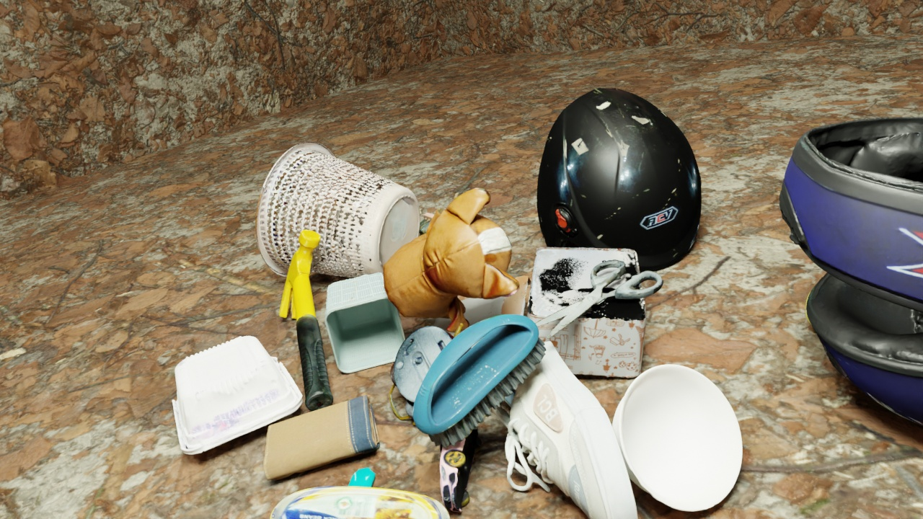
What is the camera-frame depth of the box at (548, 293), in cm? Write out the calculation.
Edge pixels: (465, 313), (645, 312)
Actual size across the view ≈ 21.7 cm
Size in pixels = √((645 − 465)² + (313 − 312)²) = 180 px
Focal length ≈ 660 px
Depth = focal length × actual size / size in pixels = 660 × 21.7 / 180 = 79.6 cm
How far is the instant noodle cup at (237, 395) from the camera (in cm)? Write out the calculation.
Edge pixels: (179, 446), (302, 393)
Actual size across the view ≈ 15.8 cm
Size in pixels = √((302 − 179)² + (446 − 393)²) = 134 px
Depth = focal length × actual size / size in pixels = 660 × 15.8 / 134 = 77.8 cm
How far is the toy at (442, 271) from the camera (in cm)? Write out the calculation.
Edge pixels: (398, 310), (504, 230)
Actual size across the view ≈ 15.0 cm
Size in pixels = √((504 − 398)² + (310 − 230)²) = 133 px
Depth = focal length × actual size / size in pixels = 660 × 15.0 / 133 = 74.4 cm
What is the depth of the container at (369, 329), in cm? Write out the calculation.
Edge pixels: (352, 277), (374, 366)
Actual size across the view ≈ 12.0 cm
Size in pixels = √((374 − 352)² + (366 − 277)²) = 92 px
Depth = focal length × actual size / size in pixels = 660 × 12.0 / 92 = 86.1 cm
